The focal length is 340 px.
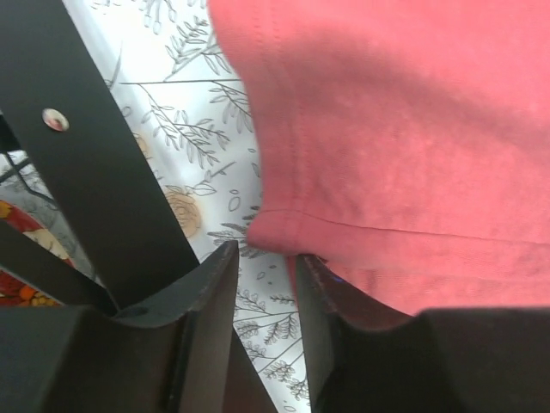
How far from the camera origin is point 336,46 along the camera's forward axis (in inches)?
4.75

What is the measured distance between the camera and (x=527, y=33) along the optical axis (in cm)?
10.9

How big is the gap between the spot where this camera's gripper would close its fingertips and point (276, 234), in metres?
0.012

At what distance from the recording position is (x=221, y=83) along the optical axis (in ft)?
0.486

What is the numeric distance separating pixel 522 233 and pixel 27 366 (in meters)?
0.160

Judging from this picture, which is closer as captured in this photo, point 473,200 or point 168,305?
point 168,305

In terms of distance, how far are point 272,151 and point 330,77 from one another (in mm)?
38

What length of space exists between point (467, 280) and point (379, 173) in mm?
62

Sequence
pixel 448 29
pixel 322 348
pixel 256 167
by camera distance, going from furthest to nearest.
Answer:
pixel 256 167, pixel 448 29, pixel 322 348

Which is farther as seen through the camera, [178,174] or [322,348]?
[178,174]

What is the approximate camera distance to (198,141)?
0.528 ft

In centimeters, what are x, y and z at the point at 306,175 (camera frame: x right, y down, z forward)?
(1.7, -1.5, 14.7)

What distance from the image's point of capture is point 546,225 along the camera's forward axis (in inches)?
5.09

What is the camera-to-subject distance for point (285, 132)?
14.2 cm

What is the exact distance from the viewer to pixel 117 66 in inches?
6.31

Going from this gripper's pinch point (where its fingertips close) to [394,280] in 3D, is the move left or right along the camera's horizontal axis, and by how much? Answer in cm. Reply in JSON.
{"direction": "right", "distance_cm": 5.9}

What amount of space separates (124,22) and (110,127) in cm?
6.4

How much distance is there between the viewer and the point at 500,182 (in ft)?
0.421

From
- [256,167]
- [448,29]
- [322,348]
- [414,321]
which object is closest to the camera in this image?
[414,321]

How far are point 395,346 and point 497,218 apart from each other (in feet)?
0.399

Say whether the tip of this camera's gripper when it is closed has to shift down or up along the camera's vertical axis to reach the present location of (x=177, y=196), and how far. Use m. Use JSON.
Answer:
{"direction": "up", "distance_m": 0.025}

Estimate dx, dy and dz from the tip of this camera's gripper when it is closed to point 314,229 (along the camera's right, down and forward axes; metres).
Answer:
(0.023, -0.009, 0.004)

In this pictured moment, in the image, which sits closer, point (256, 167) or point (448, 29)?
point (448, 29)

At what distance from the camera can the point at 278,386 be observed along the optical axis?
0.652 ft

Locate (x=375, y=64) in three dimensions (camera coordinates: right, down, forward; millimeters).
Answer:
(39, -52, 121)

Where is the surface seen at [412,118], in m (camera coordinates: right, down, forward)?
(0.055, -0.035, 0.128)

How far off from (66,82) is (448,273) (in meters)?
0.163
